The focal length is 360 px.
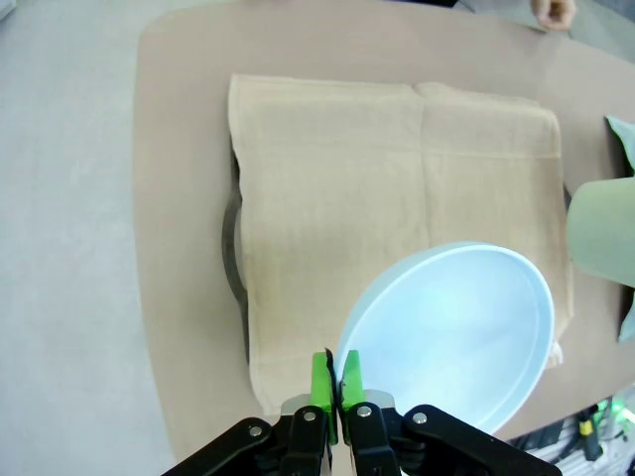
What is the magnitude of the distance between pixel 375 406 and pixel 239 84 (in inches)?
13.81

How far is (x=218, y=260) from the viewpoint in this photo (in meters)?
0.359

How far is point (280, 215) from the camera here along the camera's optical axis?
36.7 centimetres

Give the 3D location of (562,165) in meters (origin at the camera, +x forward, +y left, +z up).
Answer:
(0.458, -0.392, 0.126)

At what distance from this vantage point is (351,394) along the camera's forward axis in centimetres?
11.1

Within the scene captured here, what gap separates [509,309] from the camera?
163mm

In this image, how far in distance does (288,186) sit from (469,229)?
220 mm

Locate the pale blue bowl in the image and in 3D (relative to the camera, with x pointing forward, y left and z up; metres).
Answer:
(451, 332), at (0.166, -0.070, -0.043)

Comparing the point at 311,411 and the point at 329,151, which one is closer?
the point at 311,411

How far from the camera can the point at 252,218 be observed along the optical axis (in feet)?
1.188

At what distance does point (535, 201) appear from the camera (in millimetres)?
444

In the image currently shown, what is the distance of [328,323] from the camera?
371 millimetres

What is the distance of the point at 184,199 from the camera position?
1.147ft

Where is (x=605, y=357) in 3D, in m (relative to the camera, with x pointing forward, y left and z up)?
(0.512, -0.578, -0.219)

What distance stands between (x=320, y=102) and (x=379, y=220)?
0.473 feet

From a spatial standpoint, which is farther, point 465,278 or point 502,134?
point 502,134

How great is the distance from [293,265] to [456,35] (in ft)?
1.262

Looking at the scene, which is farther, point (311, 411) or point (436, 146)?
point (436, 146)
